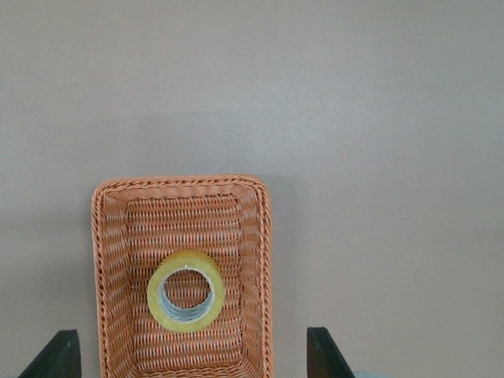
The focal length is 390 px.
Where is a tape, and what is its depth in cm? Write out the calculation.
Pixel: (175, 318)
Endpoints: (185, 250), (185, 332)
Size in pixels = 332 − 250 = 82 px
Actual size ≈ 11.8 cm
Depth = focal length × actual size ÷ size in pixels = 390 × 11.8 ÷ 82 = 56.1 cm
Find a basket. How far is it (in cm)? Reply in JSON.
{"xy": [215, 368], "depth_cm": 59.9}
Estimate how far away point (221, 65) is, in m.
0.572
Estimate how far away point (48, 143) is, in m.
0.572
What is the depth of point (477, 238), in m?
0.605
